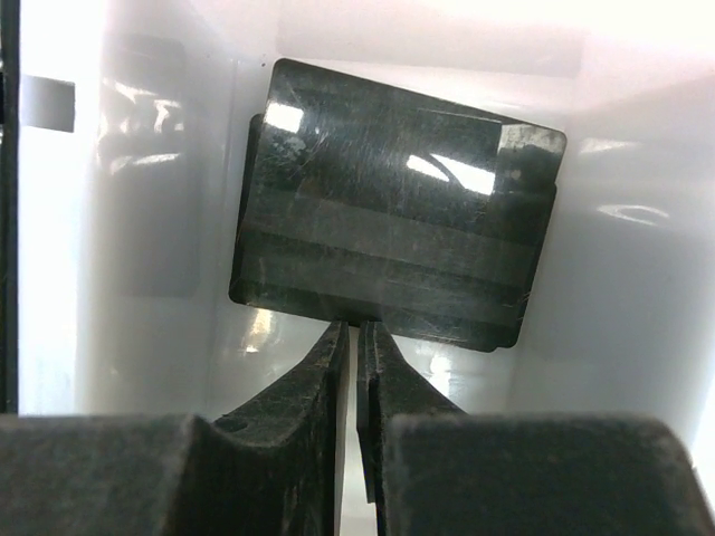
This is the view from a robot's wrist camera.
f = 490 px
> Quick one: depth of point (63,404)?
9.8 centimeters
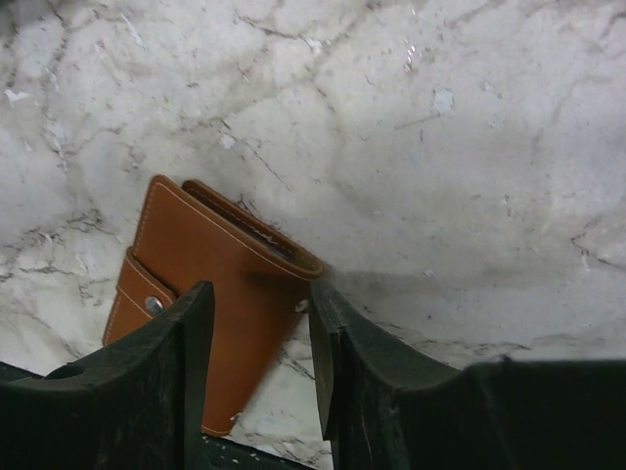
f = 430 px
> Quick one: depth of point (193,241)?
16.4 centimeters
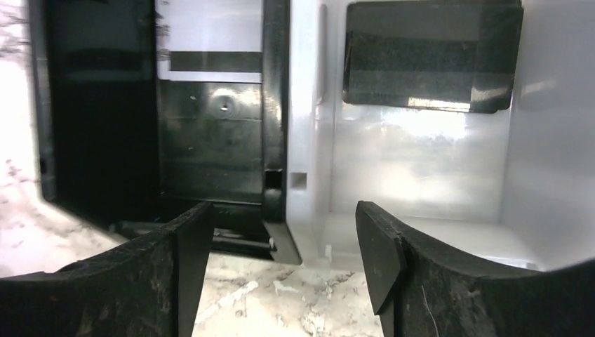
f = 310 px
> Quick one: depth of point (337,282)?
20.1 centimeters
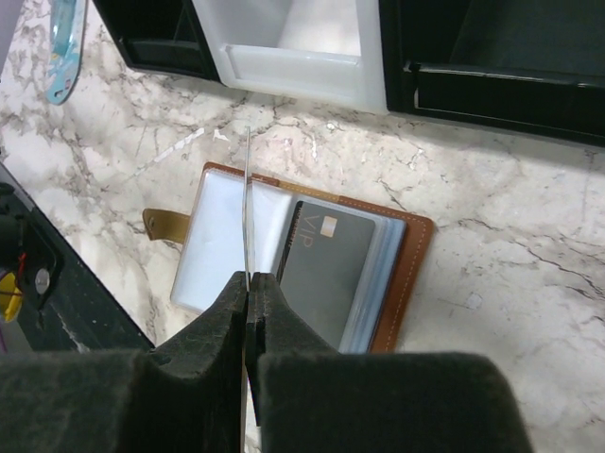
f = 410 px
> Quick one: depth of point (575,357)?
18.1 centimeters
